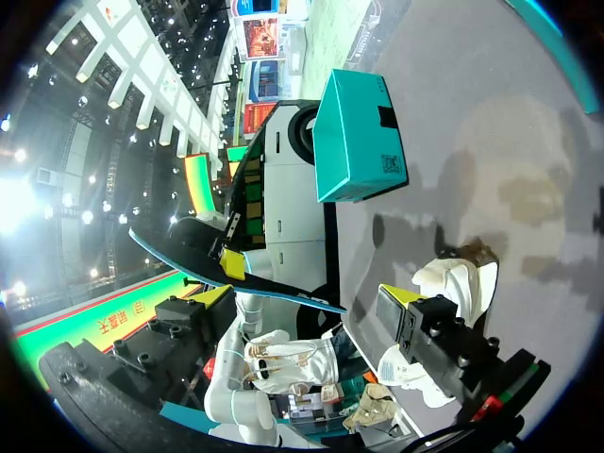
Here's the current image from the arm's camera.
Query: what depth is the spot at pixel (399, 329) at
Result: 7.7 centimetres
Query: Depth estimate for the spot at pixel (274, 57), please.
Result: 521.5 centimetres
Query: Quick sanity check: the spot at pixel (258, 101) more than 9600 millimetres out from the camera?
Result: no
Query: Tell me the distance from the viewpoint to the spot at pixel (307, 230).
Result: 268.0 centimetres
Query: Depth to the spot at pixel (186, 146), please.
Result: 584.5 centimetres
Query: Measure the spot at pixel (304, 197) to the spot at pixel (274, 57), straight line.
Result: 594.8 centimetres
